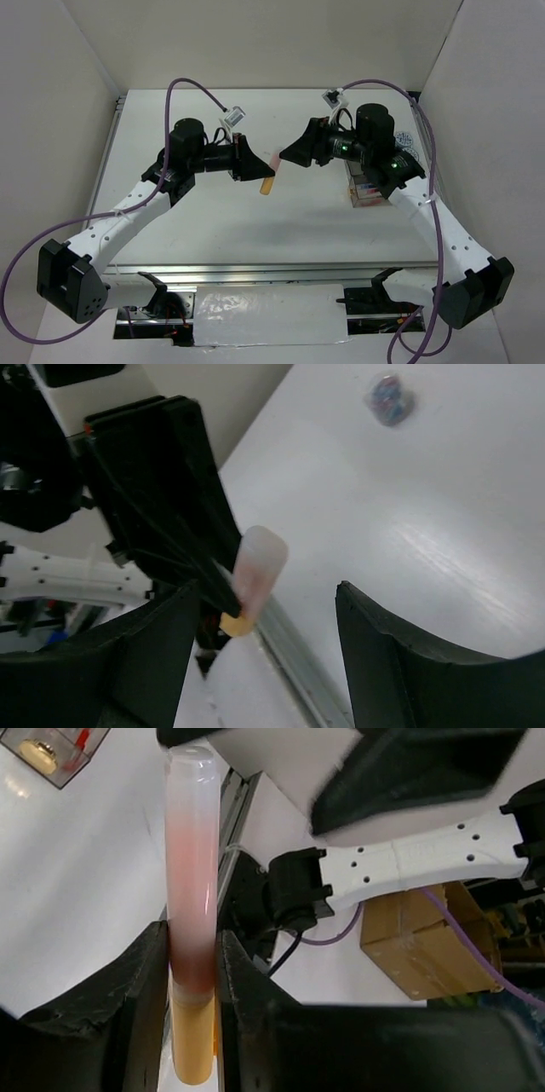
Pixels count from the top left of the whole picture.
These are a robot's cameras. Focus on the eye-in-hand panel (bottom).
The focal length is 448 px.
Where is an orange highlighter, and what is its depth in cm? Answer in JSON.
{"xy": [192, 827], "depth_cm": 11.6}
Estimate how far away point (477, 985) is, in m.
0.792
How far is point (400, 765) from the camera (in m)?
0.128
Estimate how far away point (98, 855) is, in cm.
49.1
